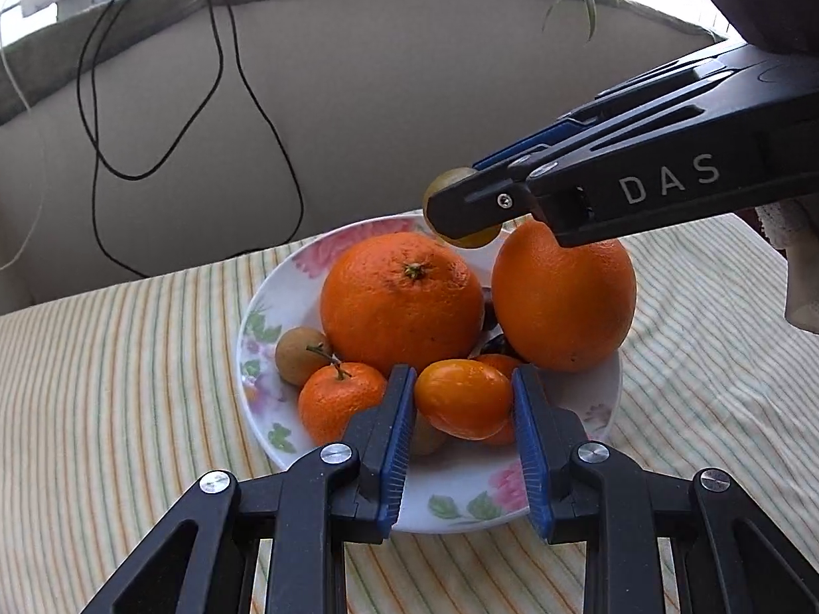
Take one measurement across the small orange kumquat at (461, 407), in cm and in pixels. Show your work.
Physical size ≈ 2.3 cm
Opposite edges: (457, 437), (469, 359)
Size in the image = √((469 − 457)² + (437 − 359)²) = 79 px
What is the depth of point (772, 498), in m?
0.146
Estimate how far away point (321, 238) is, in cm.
21.6
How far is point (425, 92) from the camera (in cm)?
43.5
